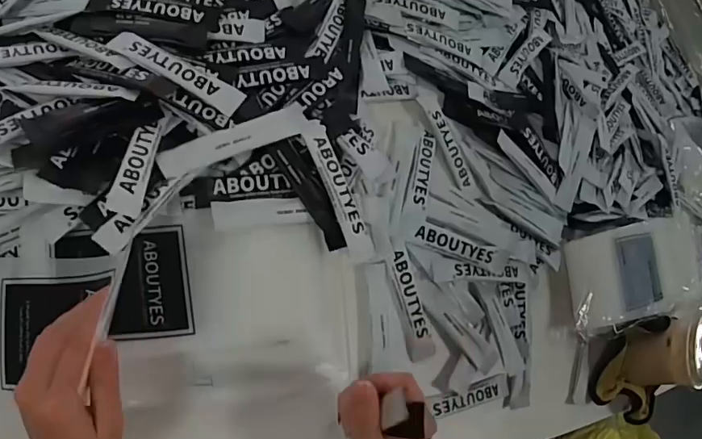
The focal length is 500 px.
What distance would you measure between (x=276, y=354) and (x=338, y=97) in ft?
0.777

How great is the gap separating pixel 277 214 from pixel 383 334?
0.148 metres

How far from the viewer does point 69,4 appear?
0.366m

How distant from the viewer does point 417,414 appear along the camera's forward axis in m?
0.308

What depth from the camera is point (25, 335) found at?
0.959 ft

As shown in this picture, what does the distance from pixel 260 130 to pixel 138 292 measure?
15.6 cm

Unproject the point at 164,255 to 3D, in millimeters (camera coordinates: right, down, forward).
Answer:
(-139, 29, 353)

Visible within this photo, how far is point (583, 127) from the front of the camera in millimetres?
570

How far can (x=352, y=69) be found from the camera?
46.2 cm

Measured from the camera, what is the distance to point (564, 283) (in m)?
0.532

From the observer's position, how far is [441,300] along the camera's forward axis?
0.462 meters

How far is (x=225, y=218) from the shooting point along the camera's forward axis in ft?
1.205

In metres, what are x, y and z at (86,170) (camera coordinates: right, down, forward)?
(-0.194, -0.036, 0.327)

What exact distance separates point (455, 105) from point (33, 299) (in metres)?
0.457

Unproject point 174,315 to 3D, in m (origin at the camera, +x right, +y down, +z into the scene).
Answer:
(-0.126, 0.072, 0.342)

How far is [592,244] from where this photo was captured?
0.535 m
